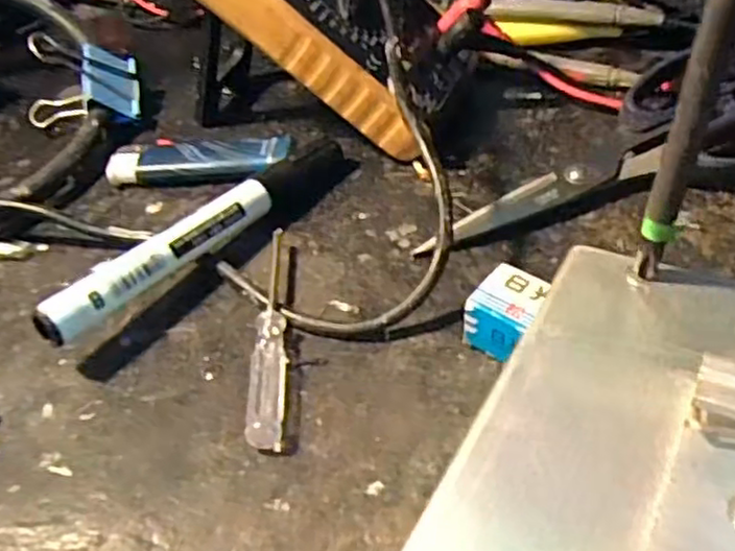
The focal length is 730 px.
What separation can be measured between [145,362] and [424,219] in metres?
0.12

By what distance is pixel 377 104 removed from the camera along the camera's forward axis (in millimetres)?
295

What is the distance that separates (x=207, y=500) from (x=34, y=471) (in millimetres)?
56

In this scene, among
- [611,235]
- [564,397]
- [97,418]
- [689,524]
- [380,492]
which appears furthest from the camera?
[611,235]

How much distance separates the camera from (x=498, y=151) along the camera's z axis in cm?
31.4

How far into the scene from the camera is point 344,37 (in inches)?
11.44

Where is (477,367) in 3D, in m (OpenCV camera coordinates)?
(0.034, 0.029, 0.227)

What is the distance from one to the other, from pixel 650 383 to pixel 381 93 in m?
0.19

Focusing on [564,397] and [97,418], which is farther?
[97,418]

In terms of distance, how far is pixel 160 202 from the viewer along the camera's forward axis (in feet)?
1.02

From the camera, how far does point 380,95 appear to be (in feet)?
0.96

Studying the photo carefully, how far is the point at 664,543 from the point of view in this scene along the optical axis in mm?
102

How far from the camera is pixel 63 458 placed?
21.6 cm

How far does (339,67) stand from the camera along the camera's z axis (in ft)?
0.95

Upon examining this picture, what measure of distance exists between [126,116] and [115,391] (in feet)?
0.55

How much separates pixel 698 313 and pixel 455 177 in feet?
0.57

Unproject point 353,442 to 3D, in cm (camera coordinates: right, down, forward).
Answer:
(-0.4, 4.9, 21.2)

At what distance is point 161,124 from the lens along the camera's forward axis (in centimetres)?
36.4

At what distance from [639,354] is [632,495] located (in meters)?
0.03

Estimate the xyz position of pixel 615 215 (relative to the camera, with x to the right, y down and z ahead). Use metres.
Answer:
(0.093, -0.023, 0.274)

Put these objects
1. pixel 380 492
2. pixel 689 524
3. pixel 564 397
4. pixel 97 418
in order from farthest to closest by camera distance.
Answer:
1. pixel 97 418
2. pixel 380 492
3. pixel 564 397
4. pixel 689 524

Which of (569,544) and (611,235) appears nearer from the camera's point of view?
(569,544)

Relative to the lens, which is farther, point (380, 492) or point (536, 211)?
point (536, 211)
